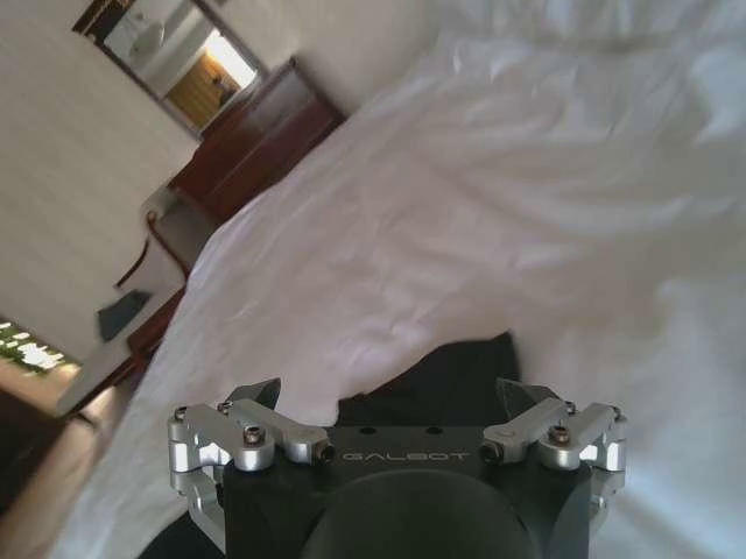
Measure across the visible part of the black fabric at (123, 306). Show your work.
Actual span ~ 43.0 cm
Edges: (99, 331), (139, 291)
Apparent span = sqrt((139 - 99)**2 + (331 - 291)**2) = 57 px
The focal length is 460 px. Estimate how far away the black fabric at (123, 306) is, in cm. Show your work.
Distance = focal length * actual span / apparent span = 460 * 43.0 / 57 = 347.0 cm
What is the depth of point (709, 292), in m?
0.239
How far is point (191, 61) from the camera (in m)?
2.985
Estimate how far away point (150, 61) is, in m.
2.962
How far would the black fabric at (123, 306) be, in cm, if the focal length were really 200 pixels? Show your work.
Distance = focal length * actual span / apparent span = 200 * 43.0 / 57 = 150.9 cm
